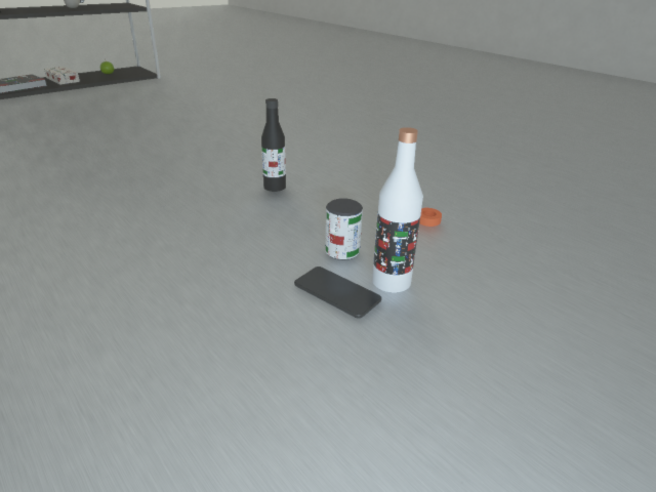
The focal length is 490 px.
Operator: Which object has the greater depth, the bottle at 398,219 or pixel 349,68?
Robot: pixel 349,68
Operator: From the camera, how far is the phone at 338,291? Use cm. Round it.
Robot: 90 cm
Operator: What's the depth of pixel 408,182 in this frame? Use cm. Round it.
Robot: 82 cm
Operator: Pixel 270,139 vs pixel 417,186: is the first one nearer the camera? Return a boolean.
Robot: false
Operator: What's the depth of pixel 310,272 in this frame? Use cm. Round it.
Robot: 95 cm
